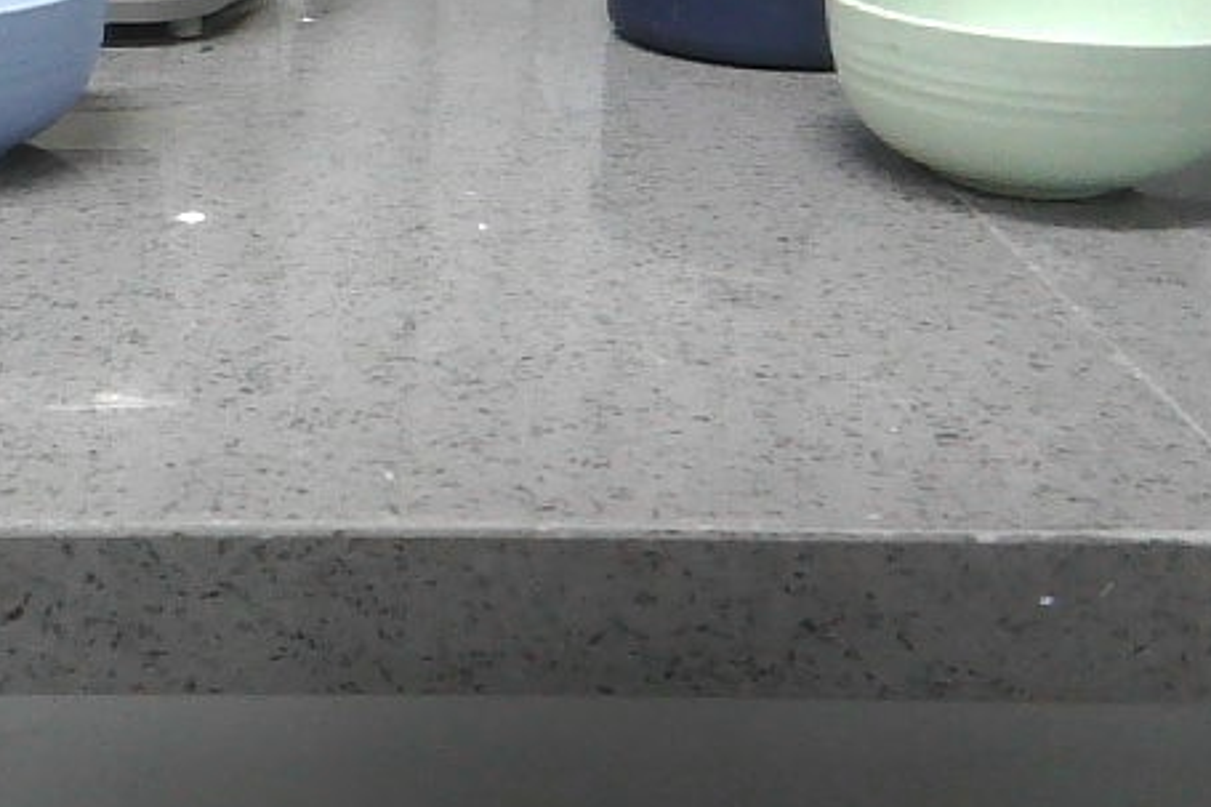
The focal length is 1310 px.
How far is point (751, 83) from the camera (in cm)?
54.4
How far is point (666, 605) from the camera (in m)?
0.25
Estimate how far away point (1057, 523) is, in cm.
24.4
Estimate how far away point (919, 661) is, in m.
0.26
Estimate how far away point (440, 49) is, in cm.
85.3
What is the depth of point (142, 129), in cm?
58.9
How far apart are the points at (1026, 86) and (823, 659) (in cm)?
18.8
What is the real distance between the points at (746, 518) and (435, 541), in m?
0.06
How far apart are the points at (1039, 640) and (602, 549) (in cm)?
8.7
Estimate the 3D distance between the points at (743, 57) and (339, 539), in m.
0.36
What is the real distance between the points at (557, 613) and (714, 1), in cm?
35.8
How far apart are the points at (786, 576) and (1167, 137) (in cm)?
20.6
